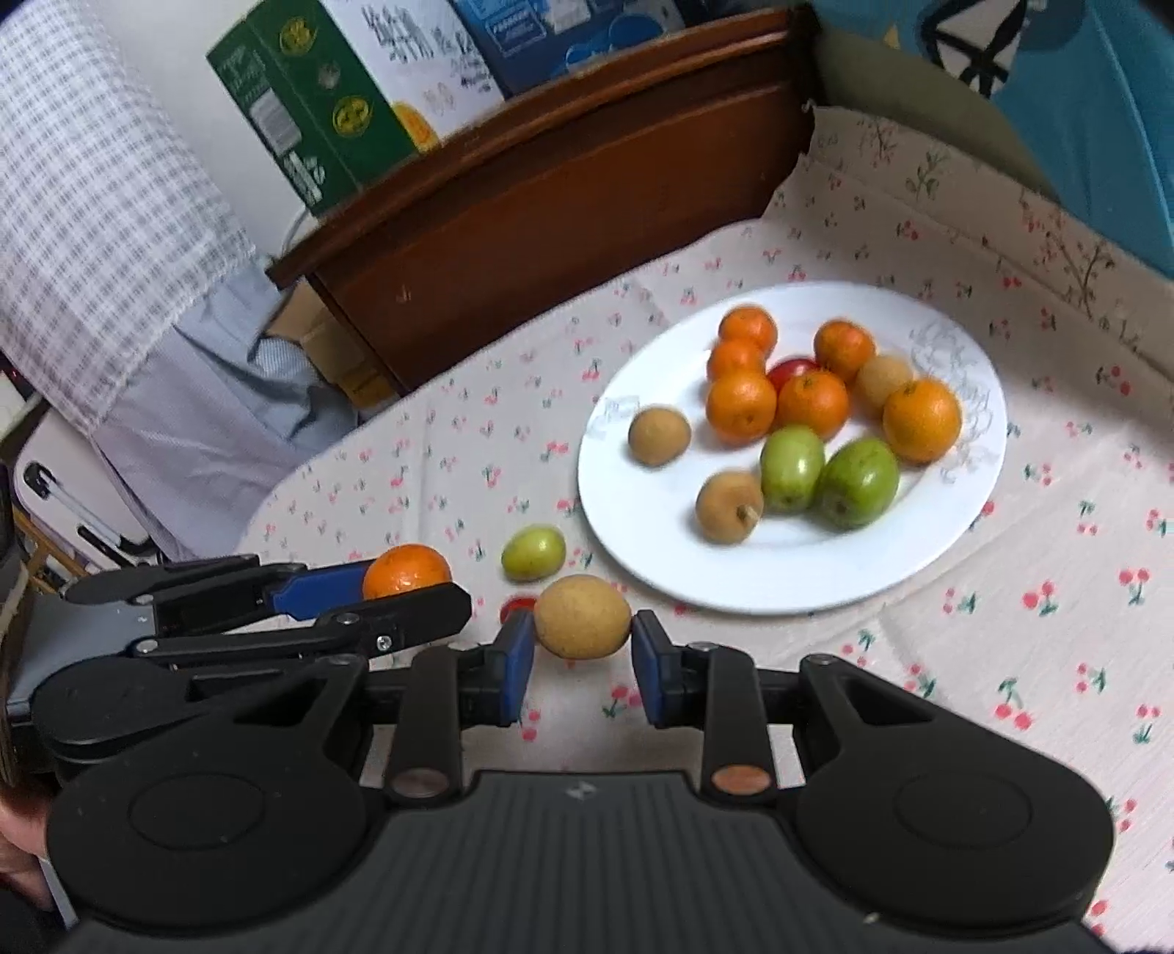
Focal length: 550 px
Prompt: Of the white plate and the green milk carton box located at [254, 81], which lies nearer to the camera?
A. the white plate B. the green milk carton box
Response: A.

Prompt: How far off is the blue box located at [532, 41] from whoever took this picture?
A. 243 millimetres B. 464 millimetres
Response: B.

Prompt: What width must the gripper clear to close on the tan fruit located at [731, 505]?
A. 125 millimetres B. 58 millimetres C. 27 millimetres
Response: C.

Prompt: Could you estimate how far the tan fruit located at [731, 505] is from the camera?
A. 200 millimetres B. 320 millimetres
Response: A.

